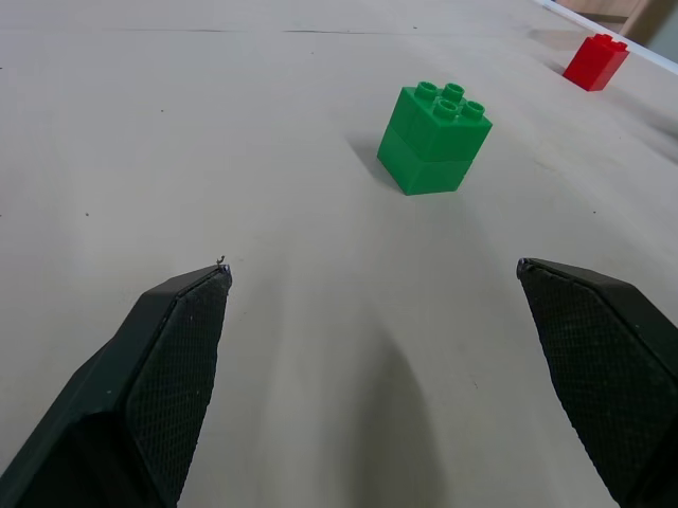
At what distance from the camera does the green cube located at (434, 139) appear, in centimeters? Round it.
17 centimetres

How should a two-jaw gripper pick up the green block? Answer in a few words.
Grip its opposite sides gently

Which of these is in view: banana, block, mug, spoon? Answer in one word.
Block

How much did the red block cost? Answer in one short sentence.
The photo can't show what the red block cost.

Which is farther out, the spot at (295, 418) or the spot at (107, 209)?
the spot at (107, 209)

